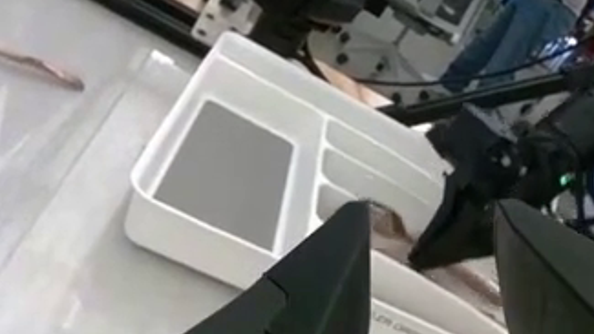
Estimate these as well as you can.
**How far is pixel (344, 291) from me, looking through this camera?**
7.7 centimeters.

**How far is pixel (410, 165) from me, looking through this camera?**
60.7 centimeters.

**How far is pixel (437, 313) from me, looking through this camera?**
46.0 centimeters.

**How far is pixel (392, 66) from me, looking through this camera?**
339.7 centimeters.

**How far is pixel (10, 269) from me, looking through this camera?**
34.7 centimeters.

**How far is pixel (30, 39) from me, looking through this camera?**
51.9 centimeters.

